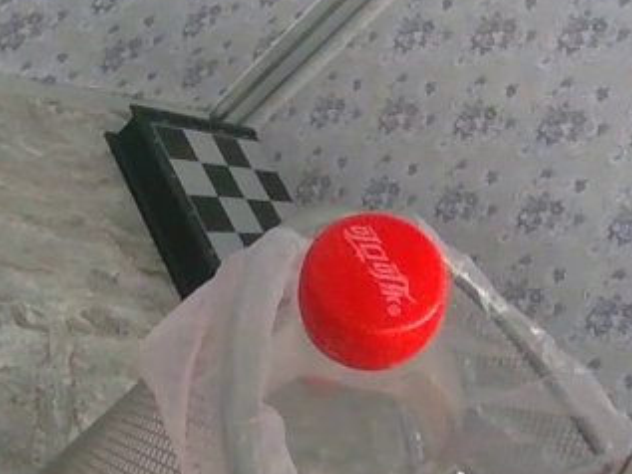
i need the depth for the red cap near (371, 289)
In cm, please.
I'd estimate 15.1 centimetres.

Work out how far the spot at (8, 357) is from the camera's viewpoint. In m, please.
0.500 metres from the camera.

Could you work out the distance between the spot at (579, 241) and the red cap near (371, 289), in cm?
Estimated: 62.7 centimetres.

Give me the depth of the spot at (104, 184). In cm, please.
Its depth is about 67.5 centimetres.

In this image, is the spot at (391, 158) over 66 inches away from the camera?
Nope.

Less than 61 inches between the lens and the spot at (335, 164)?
Yep.

